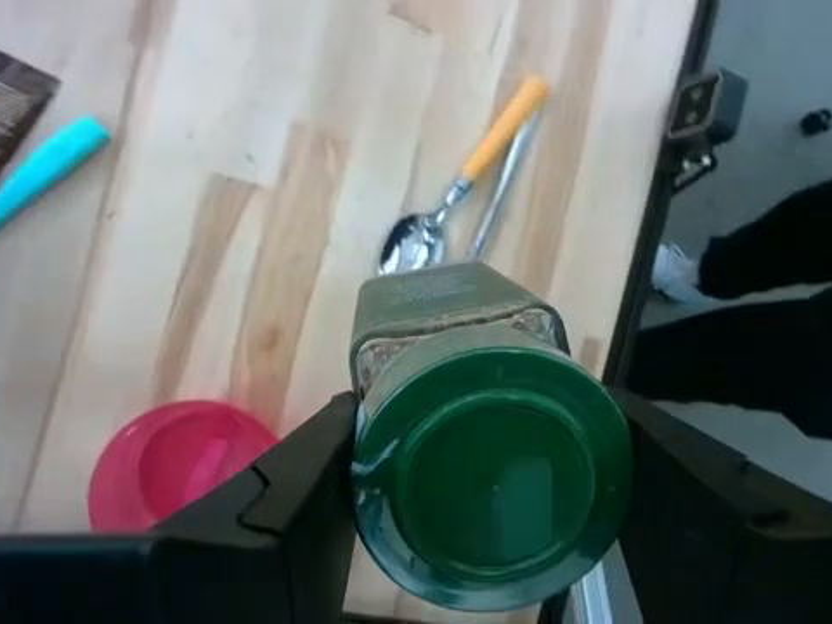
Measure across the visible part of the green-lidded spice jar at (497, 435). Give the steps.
Actual size ≈ 4.1 cm
Endpoints: (357, 438), (625, 434)
Apparent size = √((625 − 357)² + (438 − 434)²) = 268 px
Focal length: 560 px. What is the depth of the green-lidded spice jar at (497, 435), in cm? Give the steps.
Depth = focal length × actual size ÷ apparent size = 560 × 4.1 ÷ 268 = 8.6 cm
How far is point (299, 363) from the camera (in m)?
0.389
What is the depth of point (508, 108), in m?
0.404
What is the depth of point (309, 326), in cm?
38.9
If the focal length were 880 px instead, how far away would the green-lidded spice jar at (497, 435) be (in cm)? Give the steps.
Depth = focal length × actual size ÷ apparent size = 880 × 4.1 ÷ 268 = 13.5 cm
